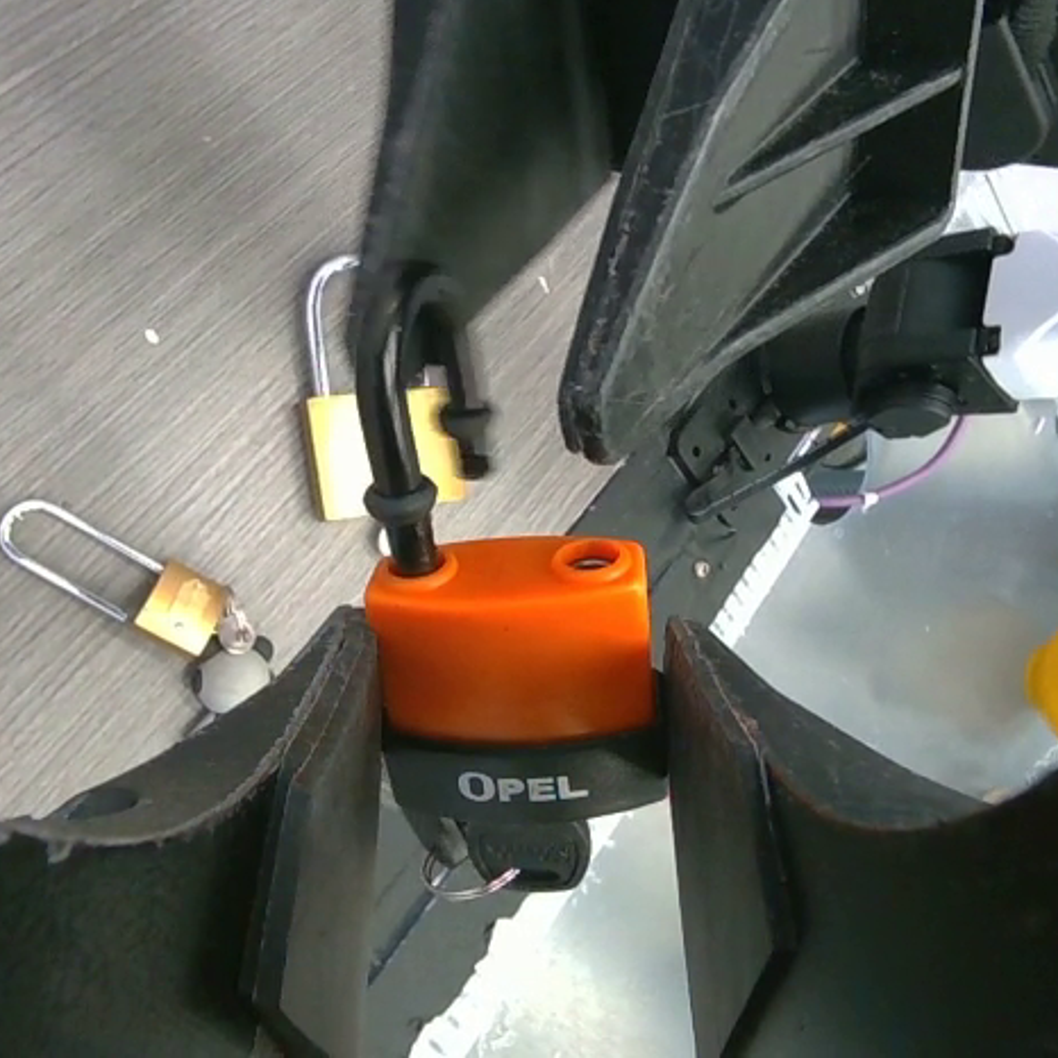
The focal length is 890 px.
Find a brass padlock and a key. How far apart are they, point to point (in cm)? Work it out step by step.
Brass padlock: pixel (187, 605), depth: about 32.4 cm
Key: pixel (550, 854), depth: about 13.8 cm
Gap across the image: about 13.4 cm
Depth gap = 32.4 - 13.8 = 18.6 cm
Total distance = sqrt(gap across the image^2 + depth gap^2) = sqrt(13.4^2 + 18.6^2) = 22.9 cm
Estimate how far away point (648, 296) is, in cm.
10.8
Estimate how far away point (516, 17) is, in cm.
12.0
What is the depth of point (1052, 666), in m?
0.673
